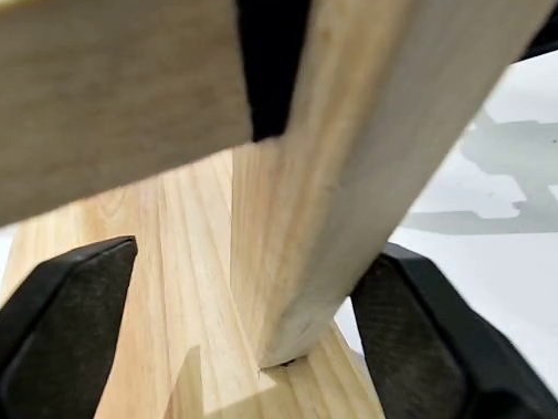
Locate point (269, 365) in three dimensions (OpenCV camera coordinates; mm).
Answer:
(-4, 57, 118)

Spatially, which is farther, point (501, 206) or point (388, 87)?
point (501, 206)

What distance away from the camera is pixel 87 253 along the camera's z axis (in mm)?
72

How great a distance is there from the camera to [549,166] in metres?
0.20

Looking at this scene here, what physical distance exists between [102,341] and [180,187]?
15.2cm

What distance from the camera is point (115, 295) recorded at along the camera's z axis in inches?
3.23

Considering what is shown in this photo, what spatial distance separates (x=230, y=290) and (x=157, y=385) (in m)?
0.05

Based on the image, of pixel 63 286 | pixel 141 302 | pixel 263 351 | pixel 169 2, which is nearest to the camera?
pixel 169 2

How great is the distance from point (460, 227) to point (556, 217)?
0.04m

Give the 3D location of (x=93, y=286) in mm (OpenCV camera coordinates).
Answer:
(-41, 17, 70)

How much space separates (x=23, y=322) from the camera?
5.2 cm

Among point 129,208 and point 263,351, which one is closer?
point 263,351

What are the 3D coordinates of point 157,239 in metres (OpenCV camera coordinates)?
(-0.068, 0.017, 0.183)

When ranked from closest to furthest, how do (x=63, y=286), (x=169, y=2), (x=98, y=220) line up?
(x=169, y=2) → (x=63, y=286) → (x=98, y=220)

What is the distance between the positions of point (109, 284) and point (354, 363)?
0.295 ft

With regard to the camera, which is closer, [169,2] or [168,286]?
[169,2]

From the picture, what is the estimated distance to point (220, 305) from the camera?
5.65 inches

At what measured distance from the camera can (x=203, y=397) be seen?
0.383ft

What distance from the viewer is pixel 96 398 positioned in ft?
0.23

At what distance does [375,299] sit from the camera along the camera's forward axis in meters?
0.07

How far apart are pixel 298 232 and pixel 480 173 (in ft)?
0.60

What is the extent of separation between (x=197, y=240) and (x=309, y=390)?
0.10m

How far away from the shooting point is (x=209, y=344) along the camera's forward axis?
0.13m
